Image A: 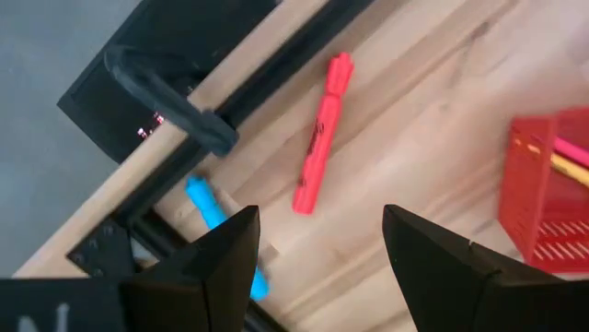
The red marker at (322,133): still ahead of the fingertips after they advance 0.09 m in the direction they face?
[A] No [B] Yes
B
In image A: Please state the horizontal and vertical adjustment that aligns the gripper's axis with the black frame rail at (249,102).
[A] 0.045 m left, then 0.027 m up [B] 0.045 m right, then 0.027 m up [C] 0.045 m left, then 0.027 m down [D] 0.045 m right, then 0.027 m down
A
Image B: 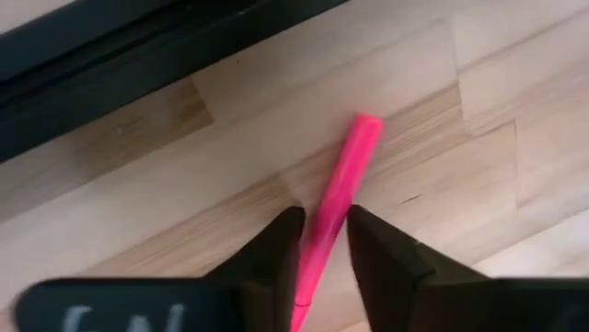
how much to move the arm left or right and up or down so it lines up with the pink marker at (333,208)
0.001 m right, then 0.014 m up
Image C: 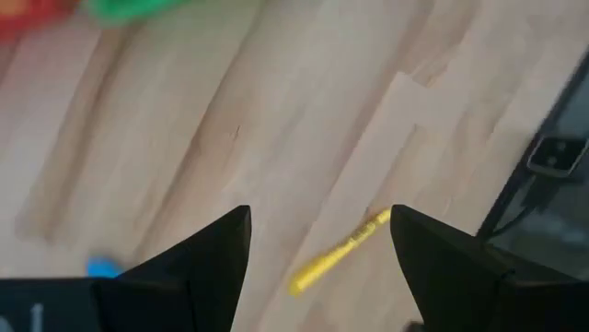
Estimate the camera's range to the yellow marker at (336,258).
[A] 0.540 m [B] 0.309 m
B
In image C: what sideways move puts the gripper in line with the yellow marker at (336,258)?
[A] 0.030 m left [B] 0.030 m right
B
